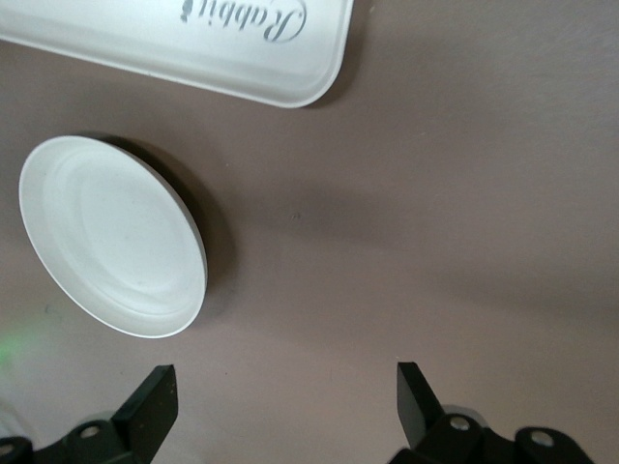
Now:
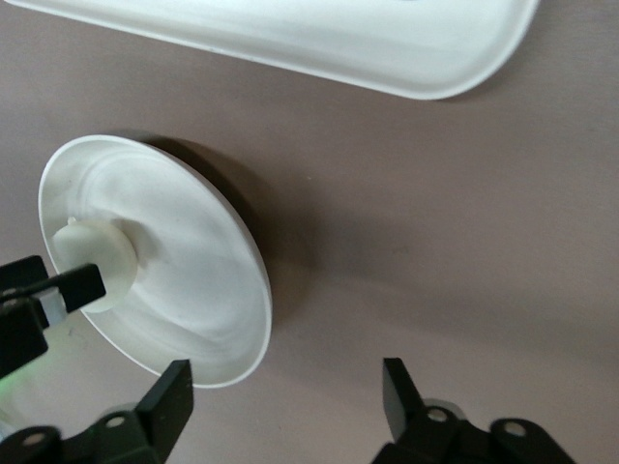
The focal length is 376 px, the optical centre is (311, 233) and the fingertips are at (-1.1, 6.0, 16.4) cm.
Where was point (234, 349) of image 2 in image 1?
[182, 305]
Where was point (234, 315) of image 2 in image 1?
[182, 278]
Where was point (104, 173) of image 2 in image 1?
[73, 167]
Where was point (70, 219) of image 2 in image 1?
[45, 206]
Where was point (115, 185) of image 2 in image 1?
[82, 176]
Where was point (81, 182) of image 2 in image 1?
[54, 175]
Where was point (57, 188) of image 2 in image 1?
[35, 181]
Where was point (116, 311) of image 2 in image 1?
[86, 283]
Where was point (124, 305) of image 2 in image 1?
[93, 278]
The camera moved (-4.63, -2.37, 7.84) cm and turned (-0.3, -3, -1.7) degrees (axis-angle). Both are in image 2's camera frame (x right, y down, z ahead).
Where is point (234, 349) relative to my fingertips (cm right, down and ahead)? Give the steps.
Same point in image 1: (182, 305)
Lens distortion: small
Corrected for the turn = (182, 305) rotated by (0.3, 3, 1.7) degrees = (202, 298)
Shift in y = 298 - 349 = -51 px
Pixels from centre = 298 - 233 = 65 px
Depth = (focal length × move down - pixels from centre × move ahead) / shift = (376 × (-2.37) - 65 × 7.84) / (-51) = (-891.12 - 509.6) / (-51) = -1400.72 / (-51) = 27.5 cm
Right of the camera = (x - centre x) × depth / focal length = (234 - 311) × 27.5 / 376 = -5.6 cm
Down from the camera = (y - centre y) × depth / focal length = (349 - 233) × 27.5 / 376 = 8.5 cm
From the fingertips = (right, down, depth) - fingertips = (-5.6, 8.5, 27.5) - (-1.1, 6.0, 16.4) = (-4.5, 2.5, 11.1) cm
Between the fingers? no
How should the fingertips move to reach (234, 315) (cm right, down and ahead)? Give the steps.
Same point in image 1: (182, 278)
Lens distortion: small
Corrected for the turn = (182, 278) rotated by (0.3, 3, 1.7) degrees = (202, 272)
Shift in y = 272 - 315 = -43 px
Pixels from centre = 272 - 233 = 39 px
Depth = (focal length × move down - pixels from centre × move ahead) / shift = (376 × (-2.37) - 39 × 7.84) / (-43) = (-891.12 - 305.76) / (-43) = -1196.88 / (-43) = 27.8 cm
Right of the camera = (x - centre x) × depth / focal length = (234 - 311) × 27.8 / 376 = -5.7 cm
Down from the camera = (y - centre y) × depth / focal length = (315 - 233) × 27.8 / 376 = 6.1 cm
From the fingertips = (right, down, depth) - fingertips = (-5.7, 6.1, 27.8) - (-1.1, 6.0, 16.4) = (-4.6, 0.1, 11.4) cm
Between the fingers? no
